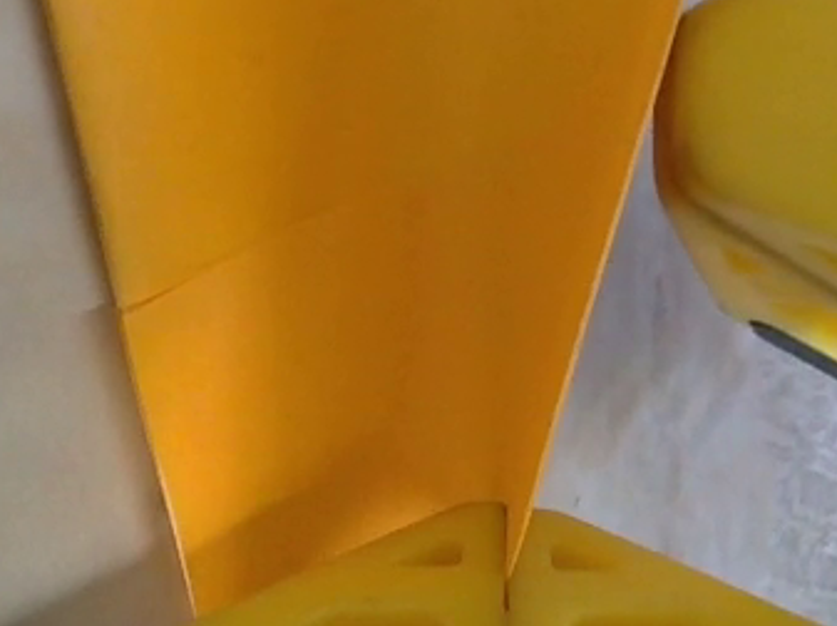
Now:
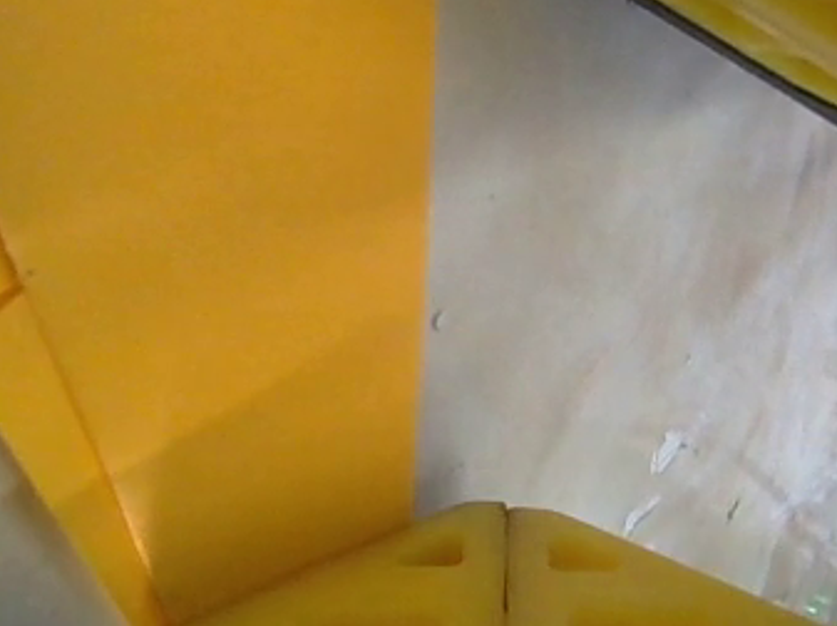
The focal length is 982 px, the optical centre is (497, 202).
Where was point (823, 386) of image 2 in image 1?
[730, 504]
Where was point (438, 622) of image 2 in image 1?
on the gripper
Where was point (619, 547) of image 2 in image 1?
on the gripper
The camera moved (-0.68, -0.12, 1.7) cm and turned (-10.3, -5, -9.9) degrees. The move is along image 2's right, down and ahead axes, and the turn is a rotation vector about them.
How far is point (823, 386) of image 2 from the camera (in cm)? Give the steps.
Match in image 1: (730, 504)
Lens distortion: small
With the camera's turn undone = (730, 504) rotated by (10.3, 5, 9.9) degrees = (771, 366)
Disparity in x = 771 - 823 = -52 px
Pixels from centre = 771 - 497 = 274 px
Depth = (focal length · move right - pixels from centre · move ahead) / disparity = (982 · (-0.68) - 274 · 1.7) / (-52) = (-667.76 - 465.8) / (-52) = -1133.56 / (-52) = 21.8 cm
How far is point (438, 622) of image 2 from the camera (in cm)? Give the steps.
Match in image 1: it moves with the camera, so can't triangulate
Estimated depth ≈ 7.0 cm
